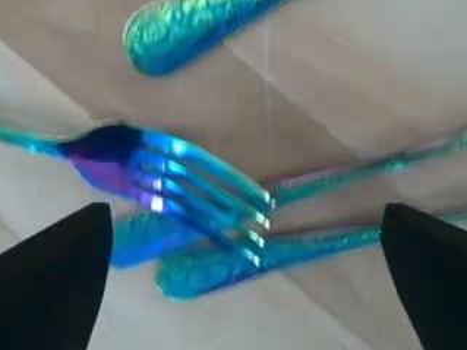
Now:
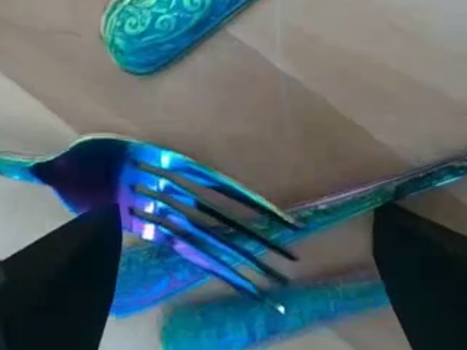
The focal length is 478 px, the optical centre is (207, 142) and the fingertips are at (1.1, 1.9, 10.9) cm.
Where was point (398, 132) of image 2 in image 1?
[350, 132]
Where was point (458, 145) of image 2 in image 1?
[393, 144]
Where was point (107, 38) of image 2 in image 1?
[127, 45]
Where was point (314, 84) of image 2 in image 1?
[290, 92]
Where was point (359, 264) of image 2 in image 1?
[319, 225]
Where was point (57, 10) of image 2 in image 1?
[83, 16]
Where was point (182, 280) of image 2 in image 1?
[176, 239]
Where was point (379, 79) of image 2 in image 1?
[339, 92]
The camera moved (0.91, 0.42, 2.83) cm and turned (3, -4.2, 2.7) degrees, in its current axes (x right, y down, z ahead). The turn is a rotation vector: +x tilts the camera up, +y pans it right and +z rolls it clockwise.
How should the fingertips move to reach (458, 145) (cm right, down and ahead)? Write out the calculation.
In image 1: (393, 144)
Lens distortion: small
With the camera's turn undone = (393, 144) rotated by (-3, 4.2, -2.7) degrees = (435, 160)
Shift in x = 435 - 458 = -23 px
Pixels from centre = 435 - 207 = 228 px
Depth = (focal length × move right - pixels from centre × move ahead) / shift = (478 × 0.91 - 228 × 2.83) / (-23) = (434.98 - 645.24) / (-23) = -210.26 / (-23) = 9.1 cm
Right of the camera = (x - centre x) × depth / focal length = (458 - 207) × 9.1 / 478 = 4.8 cm
Down from the camera = (y - centre y) × depth / focal length = (145 - 142) × 9.1 / 478 = 0.1 cm
Offset = (right, down, depth) - fingertips = (4.8, 0.1, 9.1) - (1.1, 1.9, 10.9) = (3.7, -1.8, -1.8) cm
Between the fingers? no
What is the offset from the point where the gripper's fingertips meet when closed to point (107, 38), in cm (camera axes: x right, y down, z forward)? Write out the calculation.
In image 1: (127, 45)
Lens distortion: small
With the camera's turn undone = (127, 45) rotated by (-3, 4.2, -2.7) degrees = (159, 75)
Shift in x = 159 - 107 = 52 px
Pixels from centre = 159 - 207 = -48 px
Depth = (focal length × move right - pixels from centre × move ahead) / shift = (478 × 0.91 - (-48) × 2.83) / 52 = (434.98 - (-135.84)) / 52 = 570.82 / 52 = 11.0 cm
Right of the camera = (x - centre x) × depth / focal length = (107 - 207) × 11.0 / 478 = -2.3 cm
Down from the camera = (y - centre y) × depth / focal length = (38 - 142) × 11.0 / 478 = -2.4 cm
Offset = (right, down, depth) - fingertips = (-2.3, -2.4, 11.0) - (1.1, 1.9, 10.9) = (-3.4, -4.3, 0.1) cm
Between the fingers? no
